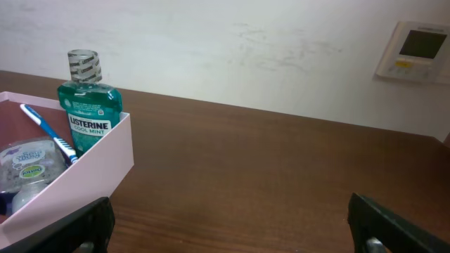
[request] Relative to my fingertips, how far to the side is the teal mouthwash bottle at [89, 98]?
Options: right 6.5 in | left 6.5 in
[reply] left 6.5 in
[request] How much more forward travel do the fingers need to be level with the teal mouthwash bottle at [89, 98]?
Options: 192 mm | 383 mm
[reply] 192 mm
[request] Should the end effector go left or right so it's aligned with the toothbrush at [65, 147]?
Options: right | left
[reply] left
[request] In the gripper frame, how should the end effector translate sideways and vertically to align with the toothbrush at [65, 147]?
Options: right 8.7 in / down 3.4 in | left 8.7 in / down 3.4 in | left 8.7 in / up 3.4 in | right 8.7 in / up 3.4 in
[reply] left 8.7 in / down 3.4 in
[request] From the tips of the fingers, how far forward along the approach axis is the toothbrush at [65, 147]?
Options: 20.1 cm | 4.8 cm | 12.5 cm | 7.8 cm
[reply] 20.1 cm
